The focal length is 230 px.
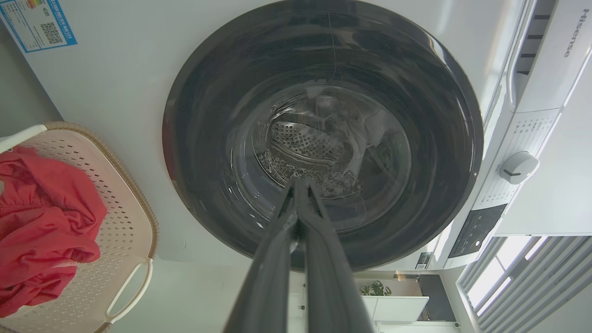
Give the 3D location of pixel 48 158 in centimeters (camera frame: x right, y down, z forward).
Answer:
(-38.1, -2.8, 32.4)

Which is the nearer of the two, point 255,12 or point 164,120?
point 255,12

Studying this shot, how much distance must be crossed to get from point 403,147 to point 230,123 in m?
0.264

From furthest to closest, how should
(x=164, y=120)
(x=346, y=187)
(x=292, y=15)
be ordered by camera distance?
(x=346, y=187), (x=164, y=120), (x=292, y=15)

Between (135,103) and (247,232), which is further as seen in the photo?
(247,232)

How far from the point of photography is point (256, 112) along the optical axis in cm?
34.6

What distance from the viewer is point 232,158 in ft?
1.287

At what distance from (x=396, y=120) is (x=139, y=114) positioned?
1.297 ft

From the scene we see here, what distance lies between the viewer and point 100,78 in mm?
327

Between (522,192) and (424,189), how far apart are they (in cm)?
25.3

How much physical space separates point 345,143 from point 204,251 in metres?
0.442

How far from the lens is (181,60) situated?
0.302 m

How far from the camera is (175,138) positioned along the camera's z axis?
34.1 centimetres

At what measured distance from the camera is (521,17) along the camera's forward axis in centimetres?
24.4

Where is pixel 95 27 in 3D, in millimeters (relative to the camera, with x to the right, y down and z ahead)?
(-275, -205, 288)

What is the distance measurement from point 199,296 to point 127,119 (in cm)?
84.9

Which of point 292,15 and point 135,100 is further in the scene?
point 135,100

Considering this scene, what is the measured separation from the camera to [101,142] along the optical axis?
346 millimetres

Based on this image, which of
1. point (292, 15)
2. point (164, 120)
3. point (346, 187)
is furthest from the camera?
point (346, 187)

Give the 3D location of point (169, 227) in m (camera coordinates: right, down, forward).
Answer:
(-0.301, 0.119, 0.525)

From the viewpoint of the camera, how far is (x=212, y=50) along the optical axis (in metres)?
0.269

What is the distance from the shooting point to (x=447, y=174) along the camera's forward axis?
321 mm

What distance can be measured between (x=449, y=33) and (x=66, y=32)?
0.511 metres
